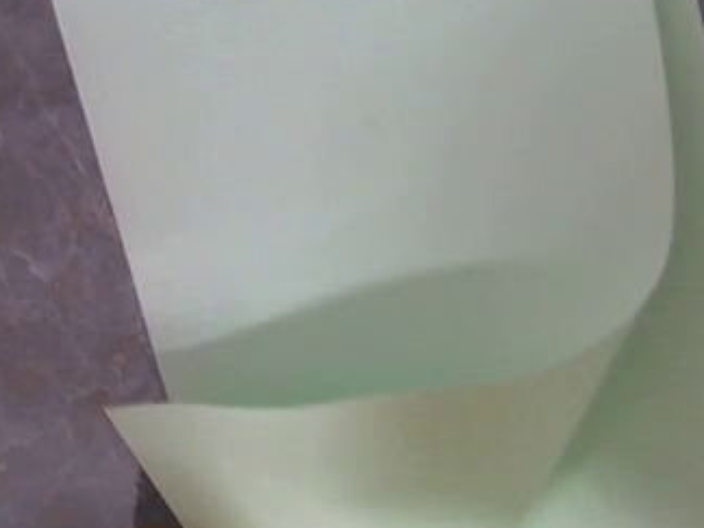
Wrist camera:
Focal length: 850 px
more remote of the surface at column 59, row 159 and the surface at column 470, row 448: The surface at column 59, row 159
estimated 3D distance, the surface at column 611, row 344 to the surface at column 466, row 311: 1.9 cm
the surface at column 242, row 440 vs the surface at column 611, row 344 closest: The surface at column 611, row 344
depth of the surface at column 579, row 255: 10.0 cm
the surface at column 579, row 255 → the surface at column 470, row 448 length: 3.1 cm
